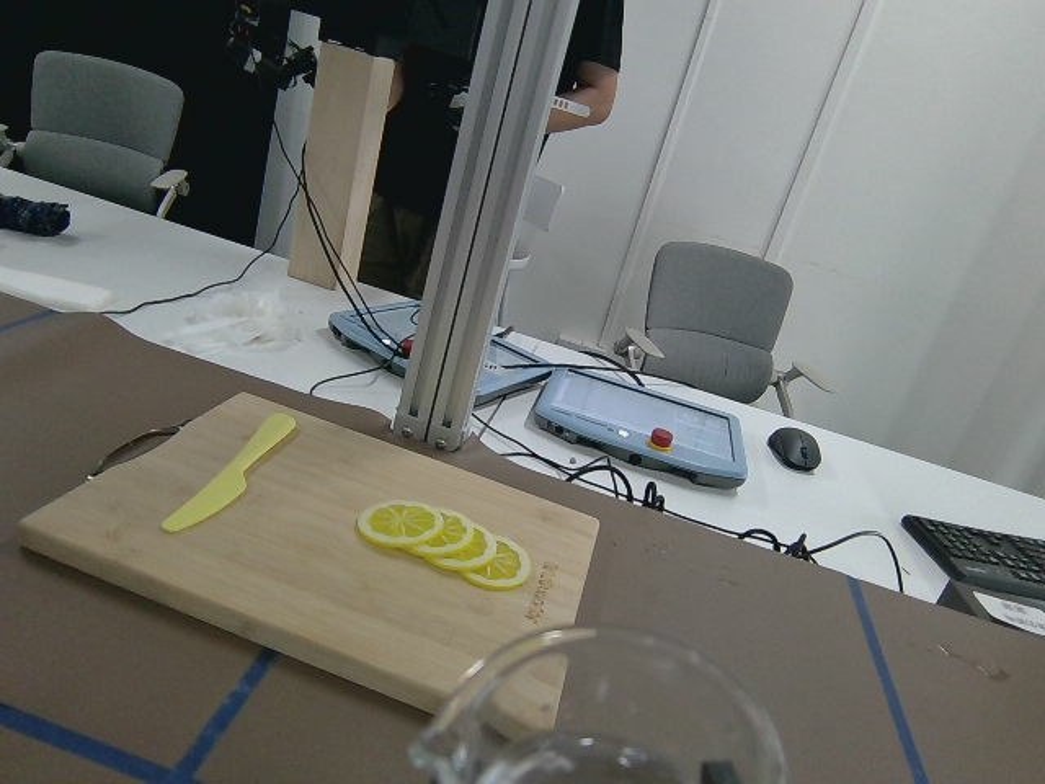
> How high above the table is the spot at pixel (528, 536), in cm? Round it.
2cm.
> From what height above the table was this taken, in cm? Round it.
34cm.
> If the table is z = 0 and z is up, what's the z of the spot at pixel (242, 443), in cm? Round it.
2cm.
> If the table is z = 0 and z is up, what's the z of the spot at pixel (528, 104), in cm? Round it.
31cm.
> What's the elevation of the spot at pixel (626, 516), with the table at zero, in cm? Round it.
0cm.
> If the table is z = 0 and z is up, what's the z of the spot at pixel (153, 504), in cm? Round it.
2cm.
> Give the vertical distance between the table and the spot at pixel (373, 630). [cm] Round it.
2cm.
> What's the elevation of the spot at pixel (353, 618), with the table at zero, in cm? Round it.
2cm.
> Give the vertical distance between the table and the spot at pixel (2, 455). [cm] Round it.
0cm.
